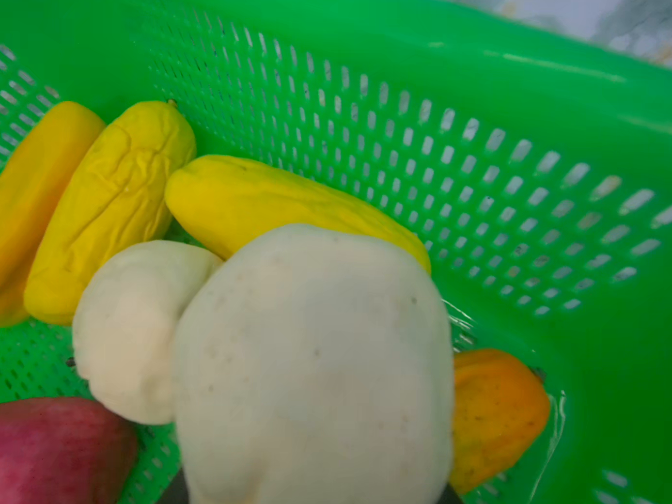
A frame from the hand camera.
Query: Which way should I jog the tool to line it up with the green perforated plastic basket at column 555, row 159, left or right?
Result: right
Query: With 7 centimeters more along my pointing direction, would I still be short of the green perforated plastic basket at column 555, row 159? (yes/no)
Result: No
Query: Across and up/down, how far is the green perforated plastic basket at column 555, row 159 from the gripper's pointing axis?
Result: Right 7.0 centimeters / up 7.2 centimeters
